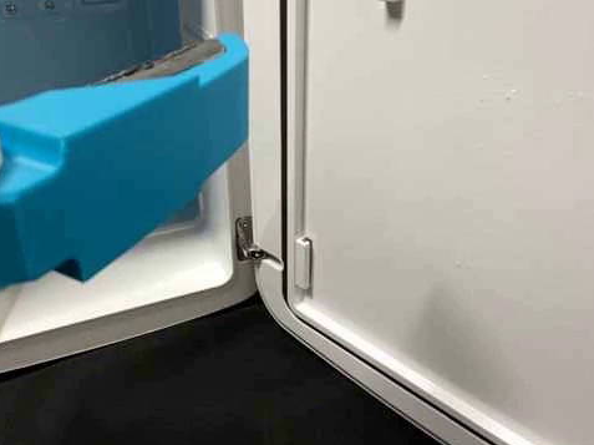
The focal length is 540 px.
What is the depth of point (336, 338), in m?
0.324
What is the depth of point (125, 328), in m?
0.365
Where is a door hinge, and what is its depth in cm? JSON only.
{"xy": [249, 249], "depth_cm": 35.3}
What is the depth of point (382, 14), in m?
0.238
